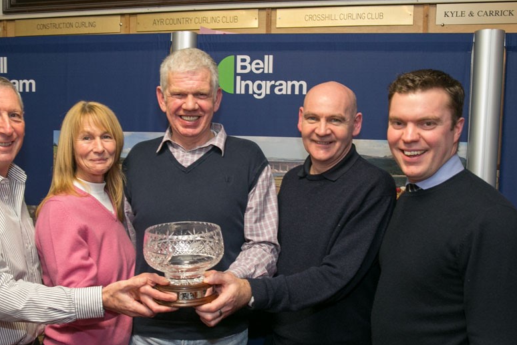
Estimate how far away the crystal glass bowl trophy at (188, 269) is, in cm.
177.9
